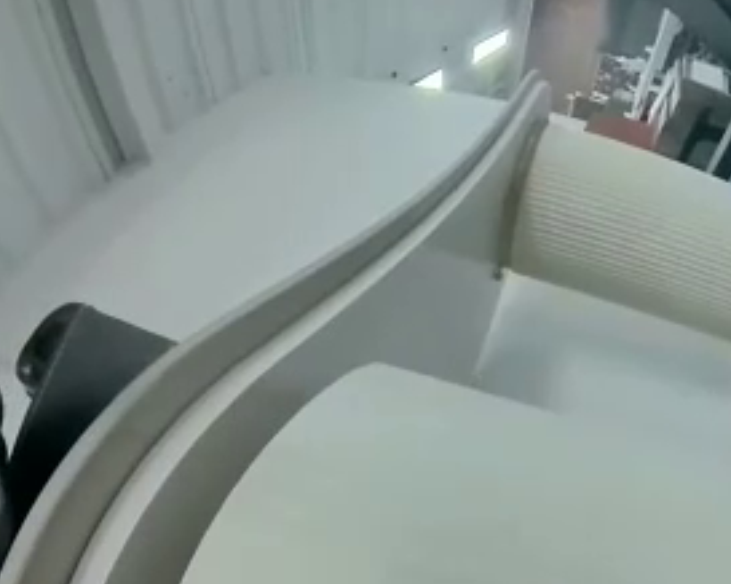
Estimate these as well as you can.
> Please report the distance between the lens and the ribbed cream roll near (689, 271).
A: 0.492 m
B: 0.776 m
A
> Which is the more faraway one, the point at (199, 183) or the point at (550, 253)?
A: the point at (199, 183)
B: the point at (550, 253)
A
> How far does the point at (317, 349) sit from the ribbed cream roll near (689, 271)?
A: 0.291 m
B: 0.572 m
B
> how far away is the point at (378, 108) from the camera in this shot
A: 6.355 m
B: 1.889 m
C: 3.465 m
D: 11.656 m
B
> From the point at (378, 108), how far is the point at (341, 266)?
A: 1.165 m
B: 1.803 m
B
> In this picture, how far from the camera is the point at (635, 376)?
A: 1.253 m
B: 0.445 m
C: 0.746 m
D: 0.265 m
C
